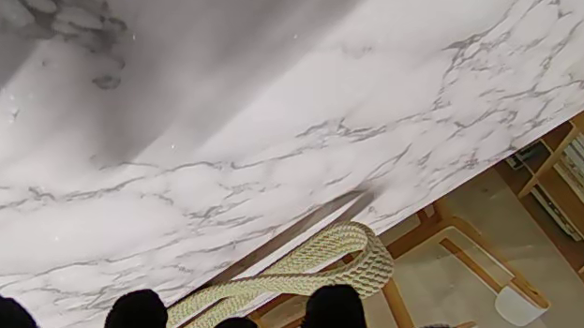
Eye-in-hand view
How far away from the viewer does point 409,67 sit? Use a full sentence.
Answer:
Point 409,67 is at a depth of 229 mm.
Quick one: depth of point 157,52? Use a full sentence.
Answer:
The image puts point 157,52 at a depth of 140 mm.
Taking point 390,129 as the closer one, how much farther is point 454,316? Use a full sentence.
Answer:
Behind point 390,129, at a greater camera distance, sits point 454,316, by 380 mm.
